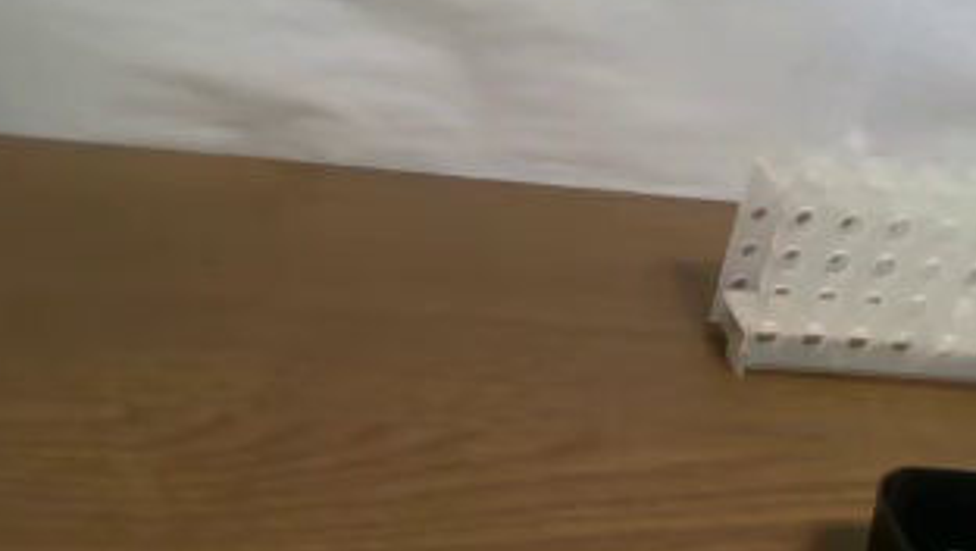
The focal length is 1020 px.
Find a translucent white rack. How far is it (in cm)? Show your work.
Pixel: (908, 270)
Opposite edges: (928, 377), (942, 171)
Apparent size = √((942 - 928)² + (377 - 171)²) = 206 px
Physical size ≈ 9.8 cm
Distance = focal length × physical size / apparent size = 1020 × 9.8 / 206 = 48.5 cm
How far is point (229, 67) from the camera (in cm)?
59.6
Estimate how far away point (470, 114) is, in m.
0.616
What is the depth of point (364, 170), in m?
0.620
